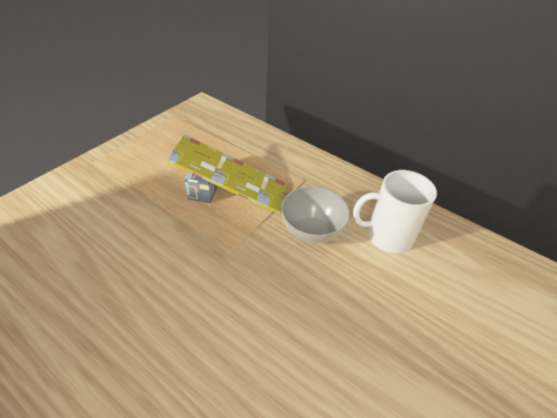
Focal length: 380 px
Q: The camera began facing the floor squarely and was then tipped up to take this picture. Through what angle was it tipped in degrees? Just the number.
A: 44
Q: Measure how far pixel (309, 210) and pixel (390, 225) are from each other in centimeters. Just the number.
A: 15
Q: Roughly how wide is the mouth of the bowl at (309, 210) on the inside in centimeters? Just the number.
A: 11
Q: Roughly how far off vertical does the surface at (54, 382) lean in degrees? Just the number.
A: 90
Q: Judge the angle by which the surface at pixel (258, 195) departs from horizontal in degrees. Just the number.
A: 22
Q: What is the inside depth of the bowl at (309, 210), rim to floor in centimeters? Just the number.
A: 5
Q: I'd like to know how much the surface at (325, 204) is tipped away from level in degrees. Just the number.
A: 60
